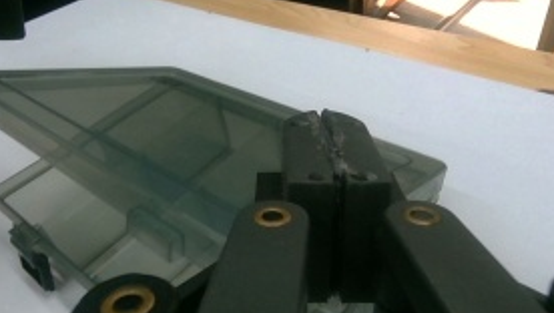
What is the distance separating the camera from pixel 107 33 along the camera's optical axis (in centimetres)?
48.4

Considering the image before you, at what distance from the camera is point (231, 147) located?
8.70 inches

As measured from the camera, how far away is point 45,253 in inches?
8.52

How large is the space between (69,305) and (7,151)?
171mm

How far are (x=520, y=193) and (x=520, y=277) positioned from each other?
0.058 meters

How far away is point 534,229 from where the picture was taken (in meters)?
0.224

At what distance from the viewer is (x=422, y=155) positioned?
0.688 ft

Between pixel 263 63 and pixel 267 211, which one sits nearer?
pixel 267 211

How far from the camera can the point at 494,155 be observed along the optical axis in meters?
0.269

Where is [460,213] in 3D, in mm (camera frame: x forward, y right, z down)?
(238, 102, 32)

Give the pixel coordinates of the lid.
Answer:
[113, 133]

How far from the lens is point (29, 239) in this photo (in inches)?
8.43

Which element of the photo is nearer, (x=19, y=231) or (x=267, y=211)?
(x=267, y=211)

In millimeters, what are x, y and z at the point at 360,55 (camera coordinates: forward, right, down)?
(381, 73, -89)

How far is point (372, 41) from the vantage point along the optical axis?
17.40 inches

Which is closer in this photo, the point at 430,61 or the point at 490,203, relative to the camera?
the point at 490,203
